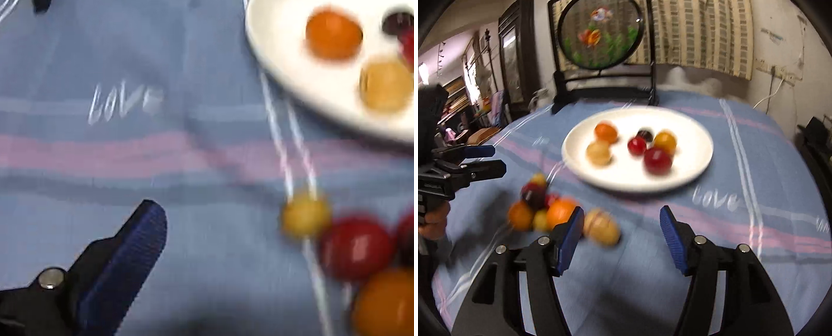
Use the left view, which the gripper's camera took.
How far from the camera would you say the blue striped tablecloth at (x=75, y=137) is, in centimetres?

25 cm

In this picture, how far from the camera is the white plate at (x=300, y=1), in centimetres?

30 cm

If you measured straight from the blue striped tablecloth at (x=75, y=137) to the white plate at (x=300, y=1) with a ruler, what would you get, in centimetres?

23 cm

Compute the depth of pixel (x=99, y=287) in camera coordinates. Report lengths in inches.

3 in

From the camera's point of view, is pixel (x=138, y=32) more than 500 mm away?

No

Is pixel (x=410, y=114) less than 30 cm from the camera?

Yes

